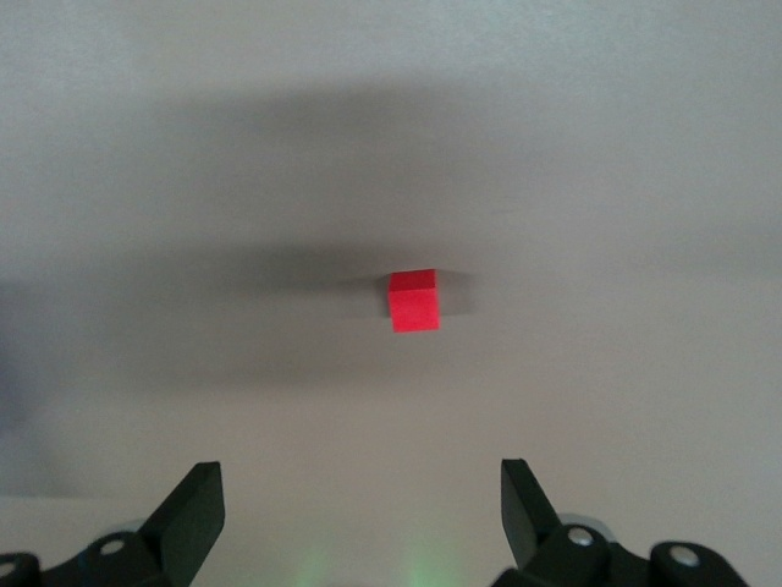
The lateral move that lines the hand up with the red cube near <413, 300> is 3 centimeters to the right.
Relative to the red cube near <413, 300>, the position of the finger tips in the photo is lower.
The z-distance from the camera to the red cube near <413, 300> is 35 centimeters.
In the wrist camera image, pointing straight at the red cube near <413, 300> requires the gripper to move up.
